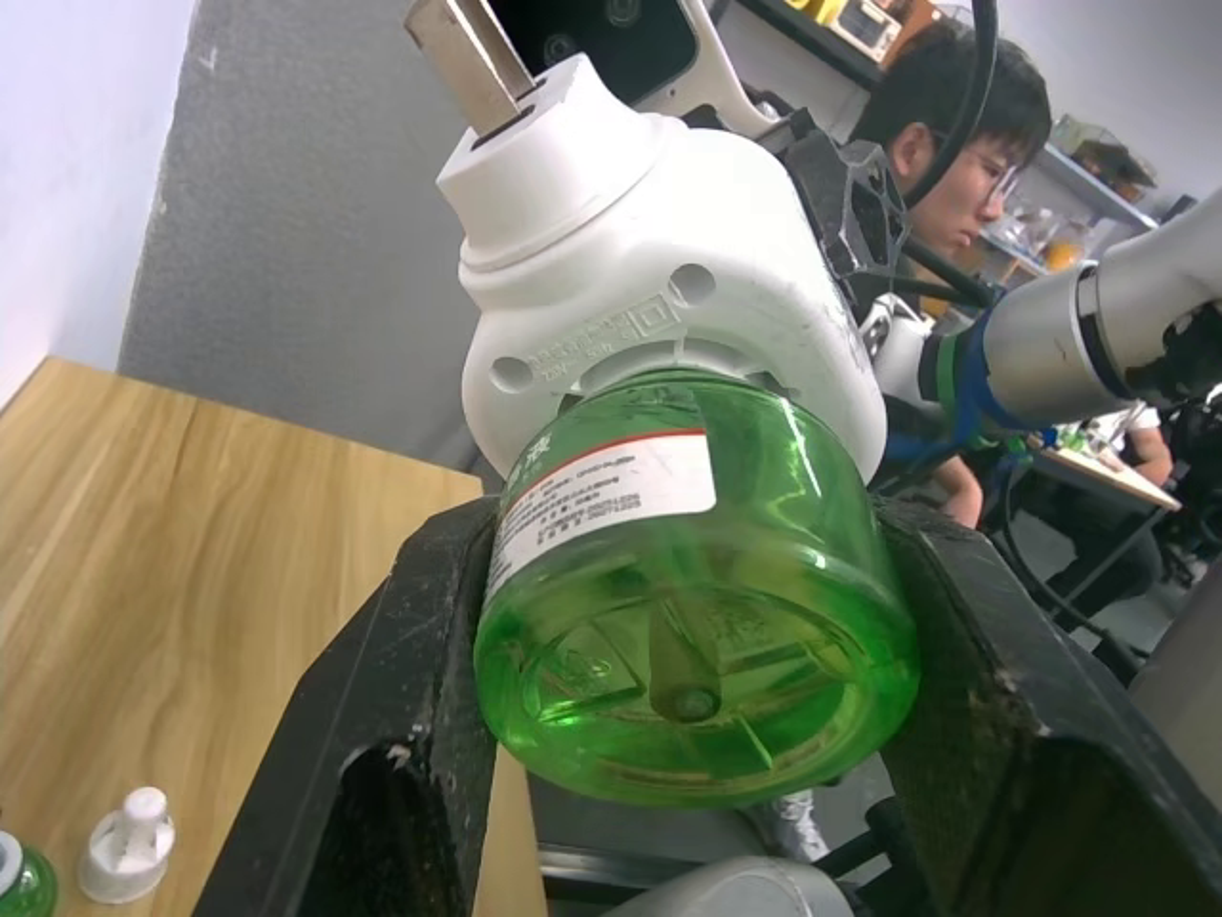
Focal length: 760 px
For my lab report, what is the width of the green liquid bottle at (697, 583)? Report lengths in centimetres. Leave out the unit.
4.0

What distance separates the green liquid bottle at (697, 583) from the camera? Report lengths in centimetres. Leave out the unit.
6.4

